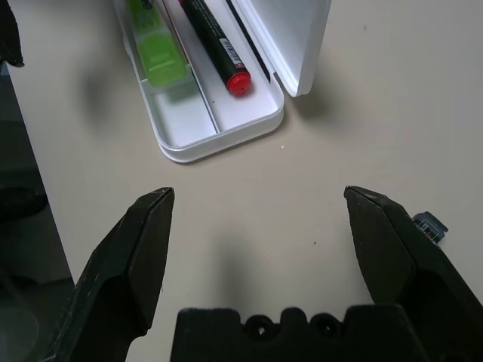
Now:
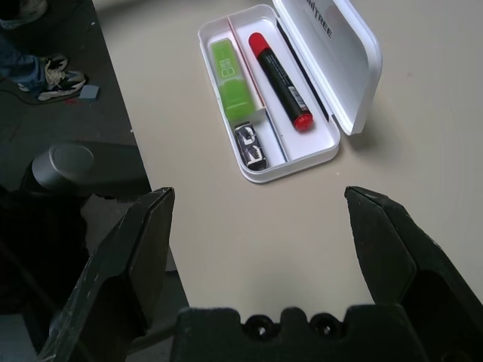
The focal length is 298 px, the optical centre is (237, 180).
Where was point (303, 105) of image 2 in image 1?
[238, 61]
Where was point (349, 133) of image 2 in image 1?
[294, 94]
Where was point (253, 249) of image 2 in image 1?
[178, 249]
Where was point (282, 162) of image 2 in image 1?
[212, 134]
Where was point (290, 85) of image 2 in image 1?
[222, 37]
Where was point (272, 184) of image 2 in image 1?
[200, 164]
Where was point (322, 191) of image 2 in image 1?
[264, 170]
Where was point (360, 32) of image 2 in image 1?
out of view
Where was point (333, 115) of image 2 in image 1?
[275, 72]
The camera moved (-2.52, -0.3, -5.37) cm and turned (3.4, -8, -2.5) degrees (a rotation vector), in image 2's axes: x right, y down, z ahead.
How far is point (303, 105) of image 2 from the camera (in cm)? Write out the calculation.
Match in image 1: (238, 61)
Lens distortion: small
Corrected for the turn = (238, 61) rotated by (-3.4, 8, 2.5) degrees = (284, 81)
Disparity in y = 81 - 105 = -24 px
Pixels from centre = 81 - 180 = -99 px
Depth = (focal length * move down - pixels from centre * move ahead) / disparity = (298 * (-0.3) - (-99) * (-5.37)) / (-24) = (-89.4 - 531.63) / (-24) = -621.03 / (-24) = 25.9 cm
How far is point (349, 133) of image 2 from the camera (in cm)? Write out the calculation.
Match in image 1: (294, 94)
Lens distortion: small
Corrected for the turn = (294, 94) rotated by (-3.4, 8, 2.5) degrees = (341, 114)
Disparity in y = 114 - 133 = -19 px
Pixels from centre = 114 - 180 = -66 px
Depth = (focal length * move down - pixels from centre * move ahead) / disparity = (298 * (-0.3) - (-66) * (-5.37)) / (-19) = (-89.4 - 354.42) / (-19) = -443.82 / (-19) = 23.4 cm
